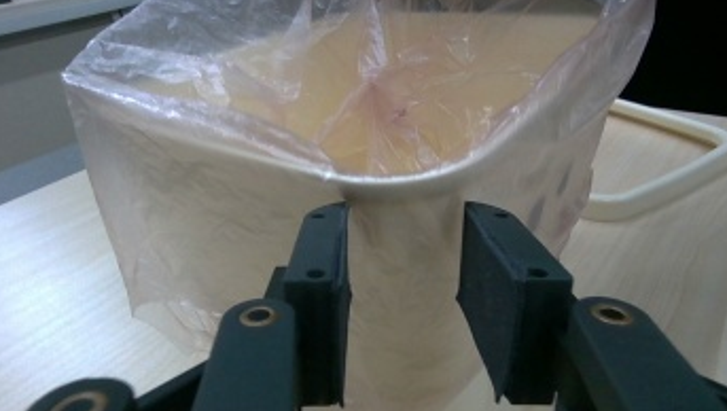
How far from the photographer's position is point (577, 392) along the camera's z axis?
66 millimetres

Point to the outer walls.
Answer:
(185,229)

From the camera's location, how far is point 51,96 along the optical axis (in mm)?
1426

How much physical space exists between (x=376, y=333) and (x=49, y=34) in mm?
1642

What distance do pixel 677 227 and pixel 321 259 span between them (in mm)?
302

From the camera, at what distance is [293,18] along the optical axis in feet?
0.792

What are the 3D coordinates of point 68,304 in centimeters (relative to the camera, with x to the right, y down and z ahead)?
(-19.4, 6.5, 30.3)

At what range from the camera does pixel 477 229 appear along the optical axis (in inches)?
3.64

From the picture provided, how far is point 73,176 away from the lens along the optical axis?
47.7 cm

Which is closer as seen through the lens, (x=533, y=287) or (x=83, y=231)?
(x=533, y=287)

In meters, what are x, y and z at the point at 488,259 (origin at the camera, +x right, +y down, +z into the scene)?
(0.023, 0.010, 0.086)

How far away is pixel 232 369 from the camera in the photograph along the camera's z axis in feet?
0.190

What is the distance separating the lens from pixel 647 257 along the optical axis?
0.276 meters

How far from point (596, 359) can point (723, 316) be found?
0.236m

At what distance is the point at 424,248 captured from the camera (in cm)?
11.3

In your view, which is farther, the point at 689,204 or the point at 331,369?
the point at 689,204

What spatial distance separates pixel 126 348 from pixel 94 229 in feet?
0.513

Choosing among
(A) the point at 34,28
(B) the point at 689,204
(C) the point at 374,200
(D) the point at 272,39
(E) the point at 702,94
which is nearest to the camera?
(C) the point at 374,200

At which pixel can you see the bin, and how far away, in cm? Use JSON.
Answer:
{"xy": [386, 272], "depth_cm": 11.9}
